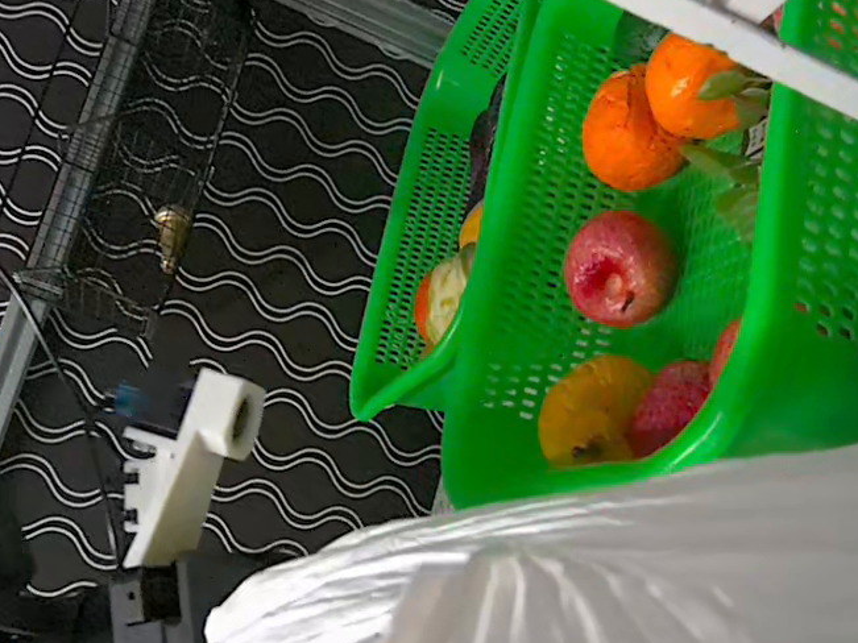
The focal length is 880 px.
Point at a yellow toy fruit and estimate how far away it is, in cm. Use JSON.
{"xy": [585, 415], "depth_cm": 43.3}
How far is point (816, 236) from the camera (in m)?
0.31
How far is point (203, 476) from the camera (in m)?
0.37
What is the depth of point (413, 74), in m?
0.91
